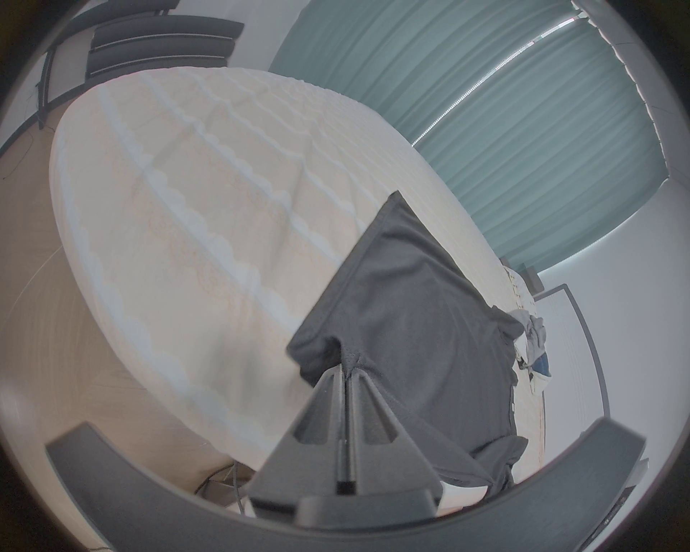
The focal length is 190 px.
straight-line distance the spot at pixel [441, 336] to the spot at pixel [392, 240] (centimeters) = 14.6
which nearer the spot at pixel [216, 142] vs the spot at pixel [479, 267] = spot at pixel [216, 142]
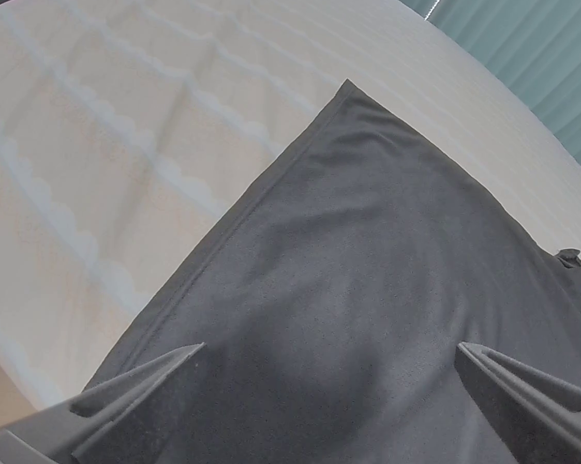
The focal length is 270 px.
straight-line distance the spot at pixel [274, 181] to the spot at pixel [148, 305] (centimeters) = 11.9
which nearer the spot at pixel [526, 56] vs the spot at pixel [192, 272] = spot at pixel [192, 272]
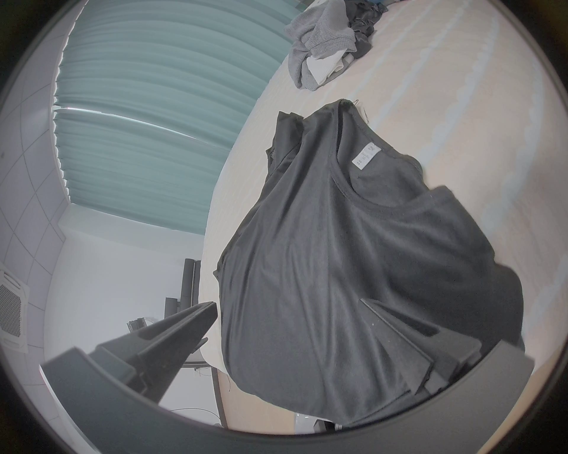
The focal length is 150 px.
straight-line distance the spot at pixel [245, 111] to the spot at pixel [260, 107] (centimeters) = 60.4
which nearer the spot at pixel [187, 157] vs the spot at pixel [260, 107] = spot at pixel [260, 107]
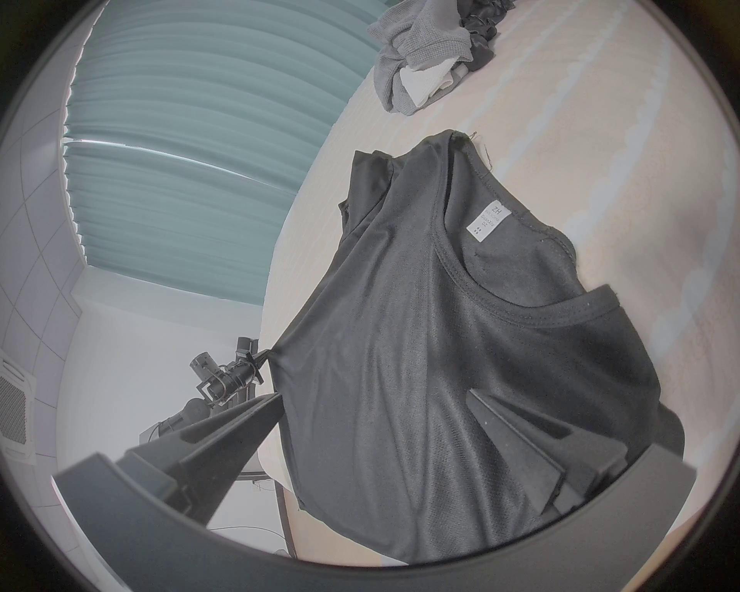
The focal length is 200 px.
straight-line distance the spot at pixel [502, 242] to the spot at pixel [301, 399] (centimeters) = 37.9
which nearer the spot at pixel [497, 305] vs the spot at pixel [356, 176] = spot at pixel [497, 305]
